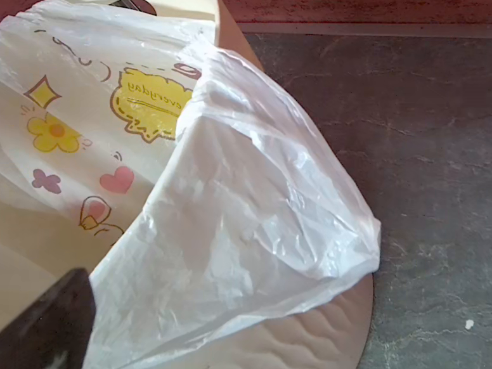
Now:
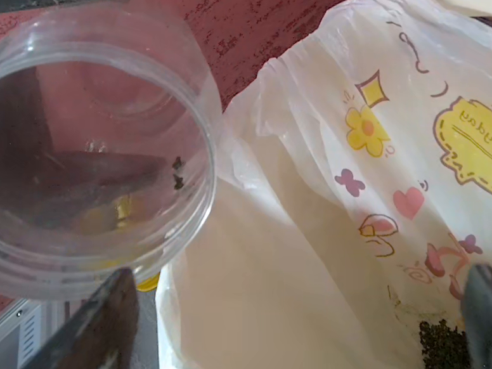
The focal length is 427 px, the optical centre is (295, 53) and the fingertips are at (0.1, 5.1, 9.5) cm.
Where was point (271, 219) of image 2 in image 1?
out of view
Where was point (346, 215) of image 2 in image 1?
[59, 216]
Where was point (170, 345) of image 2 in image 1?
out of view
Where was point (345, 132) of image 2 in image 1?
[30, 140]
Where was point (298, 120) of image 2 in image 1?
out of view
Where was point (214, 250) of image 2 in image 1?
out of view
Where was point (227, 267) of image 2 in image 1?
out of view
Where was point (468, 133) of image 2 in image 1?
[139, 99]
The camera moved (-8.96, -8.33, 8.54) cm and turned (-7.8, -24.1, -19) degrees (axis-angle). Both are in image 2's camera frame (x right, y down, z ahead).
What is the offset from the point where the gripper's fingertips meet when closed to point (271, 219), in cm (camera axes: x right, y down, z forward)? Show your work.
In image 1: out of view, so can't triangulate
Estimated depth: about 27.5 cm
Right of the camera: about -1.6 cm
Down from the camera: about 10.0 cm
From the fingertips = (right, down, depth) - fingertips = (-1.6, 10.0, 27.5) - (0.1, 5.1, 9.5) = (-1.7, 4.9, 18.0) cm
Between the fingers? no
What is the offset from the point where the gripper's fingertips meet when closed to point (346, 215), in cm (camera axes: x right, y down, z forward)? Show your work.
In image 1: (59, 216)
Lens distortion: small
Corrected for the turn = (59, 216) rotated by (7.8, 24.1, 19) degrees = (236, 91)
Disparity in y = 91 - 215 = -124 px
Pixels from centre = 91 - 53 = 38 px
Depth = (focal length * move down - pixels from centre * move ahead) / disparity = (427 * (-8.33) - 38 * 8.54) / (-124) = (-3556.91 - 324.52) / (-124) = -3881.43 / (-124) = 31.3 cm
Right of the camera: about 3.7 cm
Down from the camera: about 11.1 cm
From the fingertips = (right, down, depth) - fingertips = (3.7, 11.1, 31.3) - (0.1, 5.1, 9.5) = (3.6, 6.0, 21.8) cm
Between the fingers? no
